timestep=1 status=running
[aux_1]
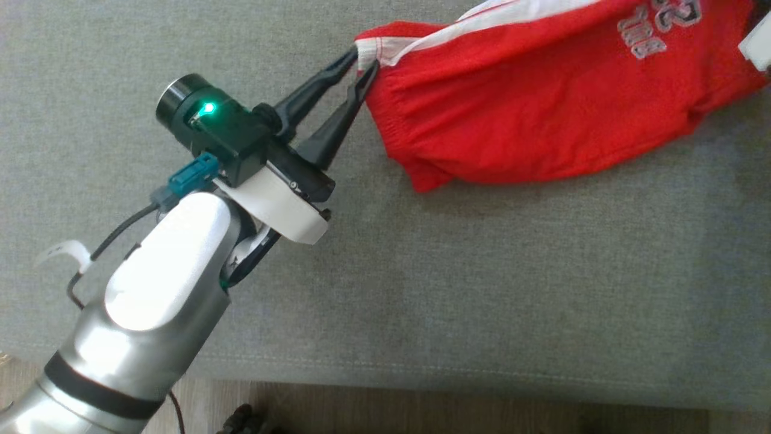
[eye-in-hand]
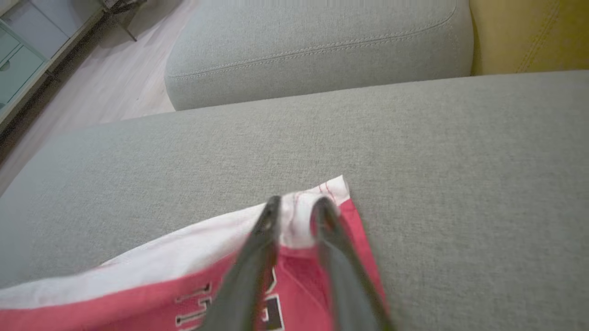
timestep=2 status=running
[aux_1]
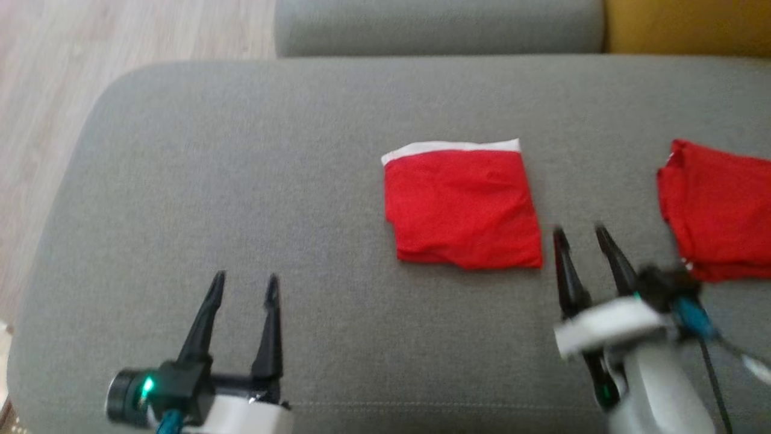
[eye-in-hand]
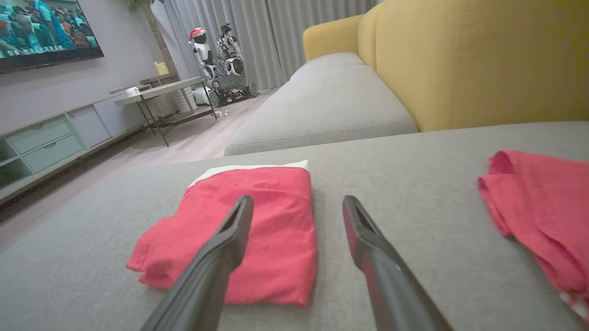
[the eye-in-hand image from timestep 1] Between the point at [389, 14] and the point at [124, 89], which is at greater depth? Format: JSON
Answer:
{"answer": "point at [124, 89]"}
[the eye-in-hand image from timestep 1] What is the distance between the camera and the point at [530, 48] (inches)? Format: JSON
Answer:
{"answer_in": 9.5}
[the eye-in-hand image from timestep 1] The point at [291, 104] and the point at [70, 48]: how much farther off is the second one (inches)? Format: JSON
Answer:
{"answer_in": 56.8}
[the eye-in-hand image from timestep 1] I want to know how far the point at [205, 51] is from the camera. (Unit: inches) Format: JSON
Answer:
{"answer_in": 16.2}
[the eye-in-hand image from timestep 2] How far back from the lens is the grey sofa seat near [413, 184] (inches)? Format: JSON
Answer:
{"answer_in": 10.1}
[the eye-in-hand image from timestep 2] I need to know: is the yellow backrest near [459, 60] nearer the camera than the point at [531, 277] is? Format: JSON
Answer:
{"answer": false}
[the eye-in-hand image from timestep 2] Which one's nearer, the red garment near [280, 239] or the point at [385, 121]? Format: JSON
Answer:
{"answer": "red garment near [280, 239]"}
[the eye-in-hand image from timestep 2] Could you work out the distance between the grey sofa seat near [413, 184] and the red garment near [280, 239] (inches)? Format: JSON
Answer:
{"answer_in": 6.6}
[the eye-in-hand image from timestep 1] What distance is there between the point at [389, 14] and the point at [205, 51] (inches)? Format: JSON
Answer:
{"answer_in": 12.4}
